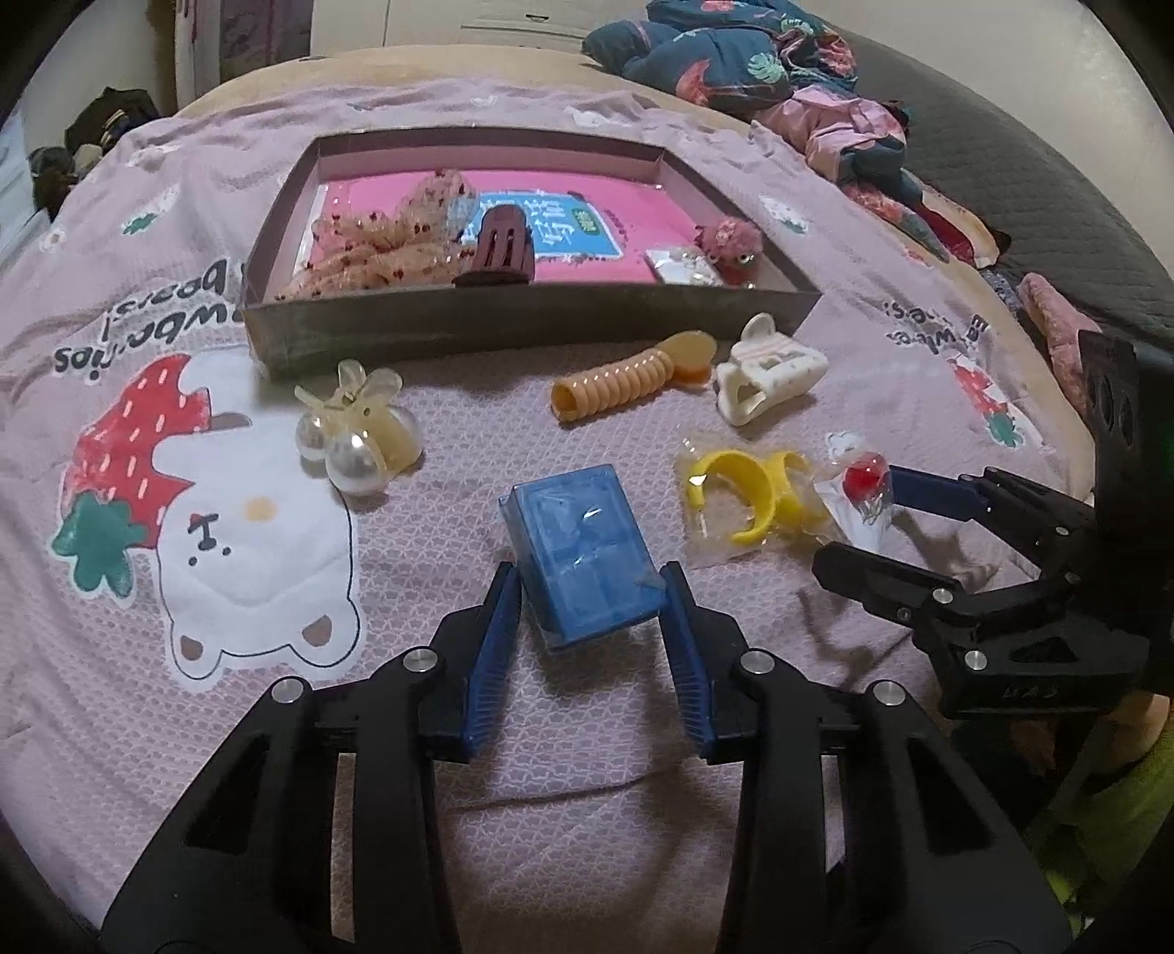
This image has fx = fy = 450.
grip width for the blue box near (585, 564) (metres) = 0.032
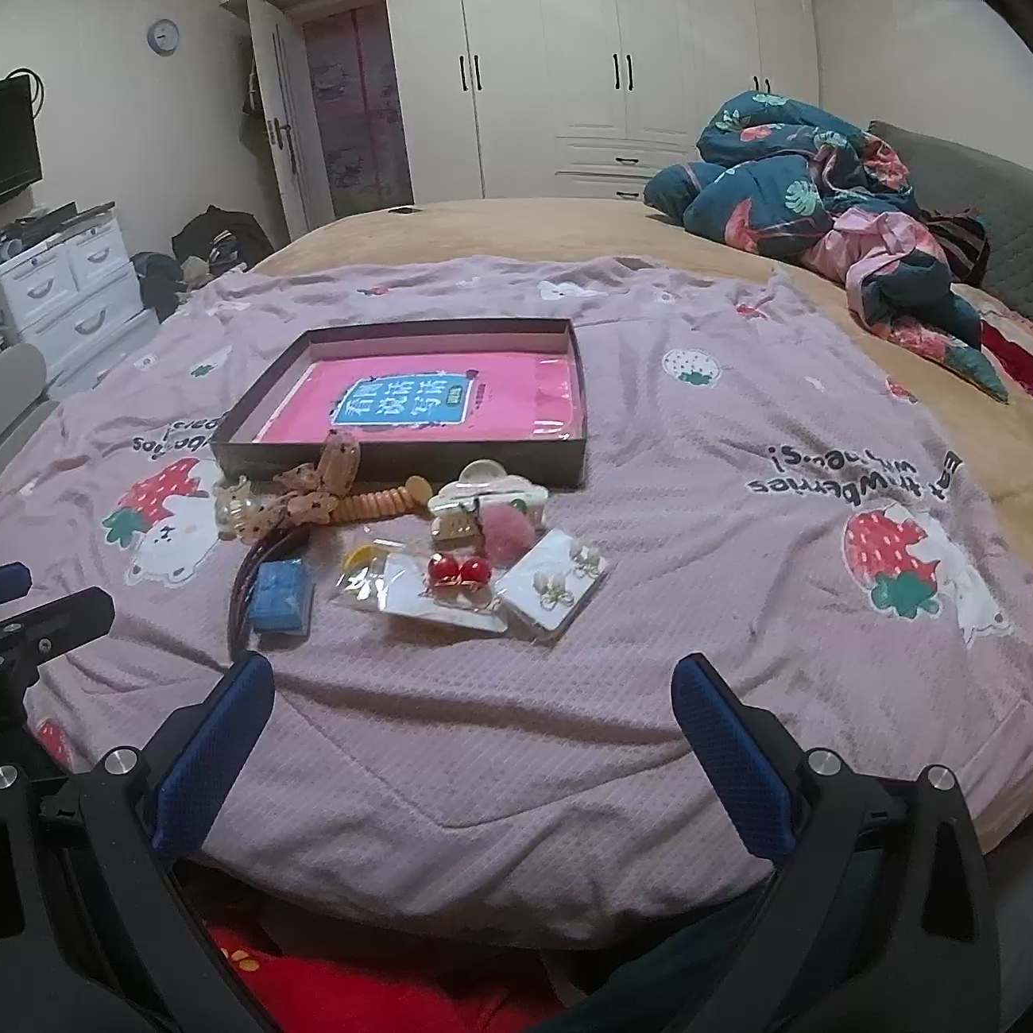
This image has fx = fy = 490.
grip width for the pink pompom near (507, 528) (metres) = 0.030
